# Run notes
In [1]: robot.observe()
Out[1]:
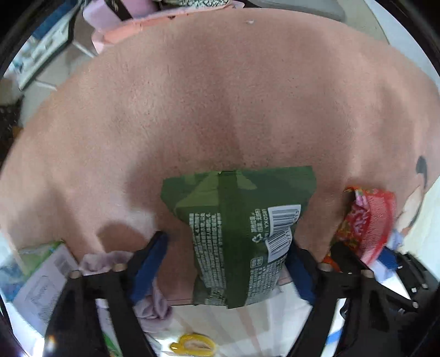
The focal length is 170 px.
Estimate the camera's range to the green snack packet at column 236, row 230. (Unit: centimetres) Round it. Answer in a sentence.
From the viewpoint of this photo, the green snack packet at column 236, row 230 is 6 cm away.
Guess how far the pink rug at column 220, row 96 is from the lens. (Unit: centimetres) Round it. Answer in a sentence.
In this image, the depth of the pink rug at column 220, row 96 is roughly 7 cm.
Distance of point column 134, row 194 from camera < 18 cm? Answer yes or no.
Yes.
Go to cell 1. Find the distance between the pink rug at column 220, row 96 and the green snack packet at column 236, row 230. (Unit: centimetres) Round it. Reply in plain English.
Straight-line distance, the pink rug at column 220, row 96 to the green snack packet at column 236, row 230: 6 cm.
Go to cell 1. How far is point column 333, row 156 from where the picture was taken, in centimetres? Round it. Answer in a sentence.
Judging by eye, point column 333, row 156 is 8 cm from the camera.
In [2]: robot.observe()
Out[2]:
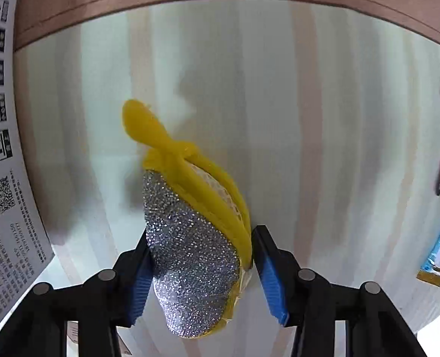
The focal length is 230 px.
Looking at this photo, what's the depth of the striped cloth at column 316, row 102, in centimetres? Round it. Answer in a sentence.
Looking through the camera, the striped cloth at column 316, row 102 is about 11 cm away.
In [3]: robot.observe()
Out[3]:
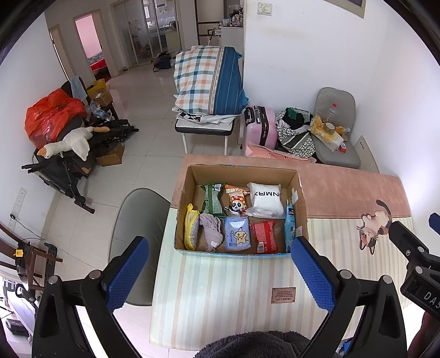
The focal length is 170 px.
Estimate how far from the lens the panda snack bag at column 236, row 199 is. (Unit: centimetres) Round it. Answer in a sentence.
The distance between the lens and the panda snack bag at column 236, row 199 is 52 cm.
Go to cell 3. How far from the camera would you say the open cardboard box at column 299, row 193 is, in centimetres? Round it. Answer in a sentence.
The distance from the camera to the open cardboard box at column 299, row 193 is 47 cm.
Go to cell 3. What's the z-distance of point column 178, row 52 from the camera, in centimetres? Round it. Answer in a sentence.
Along the camera's viewing axis, point column 178, row 52 is 307 cm out.
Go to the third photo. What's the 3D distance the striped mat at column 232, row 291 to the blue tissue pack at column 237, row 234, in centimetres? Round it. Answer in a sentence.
From the striped mat at column 232, row 291 to the blue tissue pack at column 237, row 234 it is 17 cm.
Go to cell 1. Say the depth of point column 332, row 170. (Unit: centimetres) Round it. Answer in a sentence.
The distance from the camera to point column 332, row 170 comes out to 9 cm.
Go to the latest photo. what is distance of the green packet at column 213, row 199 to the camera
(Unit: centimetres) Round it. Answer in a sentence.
The distance between the lens and the green packet at column 213, row 199 is 51 cm.
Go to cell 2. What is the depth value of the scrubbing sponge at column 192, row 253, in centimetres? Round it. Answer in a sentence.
The z-distance from the camera to the scrubbing sponge at column 192, row 253 is 10 cm.
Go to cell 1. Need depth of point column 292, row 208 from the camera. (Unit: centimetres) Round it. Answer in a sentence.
The distance from the camera to point column 292, row 208 is 7 cm.
